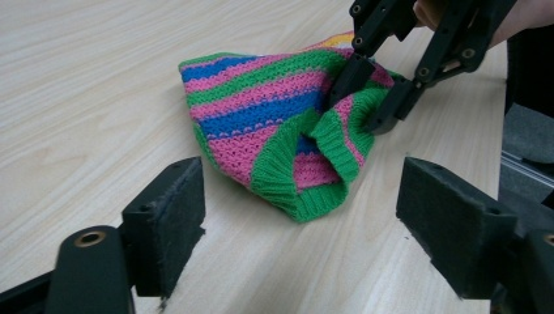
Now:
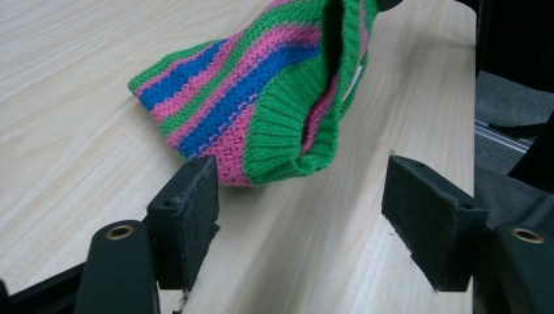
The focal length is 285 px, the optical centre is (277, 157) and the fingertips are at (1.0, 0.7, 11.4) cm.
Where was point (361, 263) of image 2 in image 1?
[376, 265]
